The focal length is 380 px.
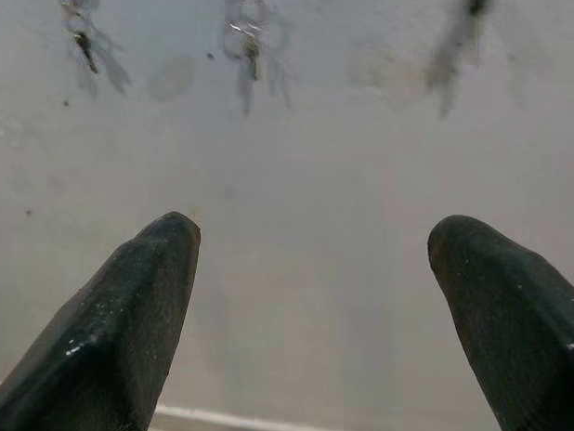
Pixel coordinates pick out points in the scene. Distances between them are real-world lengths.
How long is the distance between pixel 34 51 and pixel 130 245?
0.542 m

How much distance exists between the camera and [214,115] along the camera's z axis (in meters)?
0.466

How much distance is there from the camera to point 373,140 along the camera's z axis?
435 mm

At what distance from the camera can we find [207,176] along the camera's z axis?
1.698ft

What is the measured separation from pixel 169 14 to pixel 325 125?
0.704ft

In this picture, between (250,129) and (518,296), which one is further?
(250,129)

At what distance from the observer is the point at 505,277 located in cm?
7.2

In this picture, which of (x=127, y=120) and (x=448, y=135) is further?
(x=127, y=120)

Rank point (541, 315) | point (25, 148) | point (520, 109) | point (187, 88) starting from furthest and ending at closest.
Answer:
point (25, 148) → point (187, 88) → point (520, 109) → point (541, 315)

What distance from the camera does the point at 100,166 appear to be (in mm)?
557

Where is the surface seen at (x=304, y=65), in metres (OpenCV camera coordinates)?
(0.019, -0.165, 0.408)

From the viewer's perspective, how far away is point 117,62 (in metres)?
0.458

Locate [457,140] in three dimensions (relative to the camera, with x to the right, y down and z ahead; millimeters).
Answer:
(188, -83, 414)

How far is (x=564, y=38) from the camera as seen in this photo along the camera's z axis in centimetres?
34.3

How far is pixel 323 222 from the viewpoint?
51.1 centimetres

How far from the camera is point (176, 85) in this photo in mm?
456

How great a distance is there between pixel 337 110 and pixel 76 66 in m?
0.339

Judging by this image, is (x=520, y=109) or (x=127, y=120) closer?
(x=520, y=109)

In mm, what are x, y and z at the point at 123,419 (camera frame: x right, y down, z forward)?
(-28, 35, 64)

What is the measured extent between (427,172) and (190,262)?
39.9 centimetres

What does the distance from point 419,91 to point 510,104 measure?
0.300ft

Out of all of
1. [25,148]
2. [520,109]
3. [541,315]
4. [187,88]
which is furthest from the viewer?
[25,148]

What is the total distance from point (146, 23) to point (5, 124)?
309 millimetres
